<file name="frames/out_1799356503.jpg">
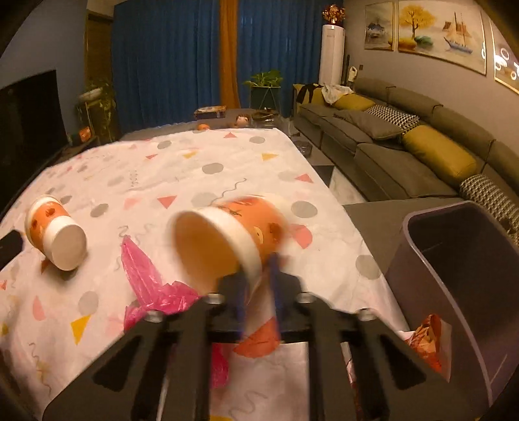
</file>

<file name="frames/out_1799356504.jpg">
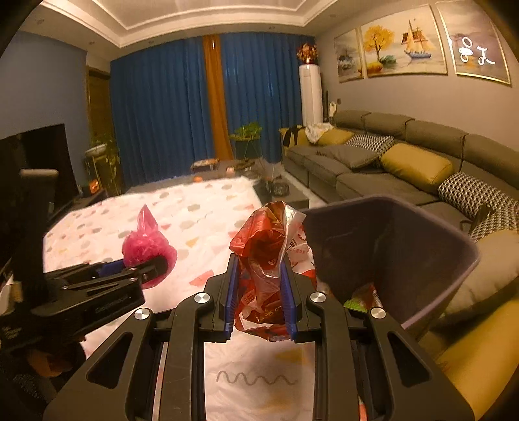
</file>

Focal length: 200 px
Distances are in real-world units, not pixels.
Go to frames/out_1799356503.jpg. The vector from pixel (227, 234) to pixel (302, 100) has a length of 2.58 metres.
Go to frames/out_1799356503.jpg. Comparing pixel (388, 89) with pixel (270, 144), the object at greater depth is pixel (388, 89).
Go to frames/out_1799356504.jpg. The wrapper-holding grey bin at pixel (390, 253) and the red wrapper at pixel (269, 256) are 0.32 metres apart.
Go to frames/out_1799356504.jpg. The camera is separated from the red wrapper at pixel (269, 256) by 0.12 metres.
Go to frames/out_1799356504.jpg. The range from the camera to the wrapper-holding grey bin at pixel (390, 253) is 0.32 metres.
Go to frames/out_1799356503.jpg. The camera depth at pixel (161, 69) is 2.12 metres.
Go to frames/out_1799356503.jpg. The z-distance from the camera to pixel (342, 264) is 0.16 metres.
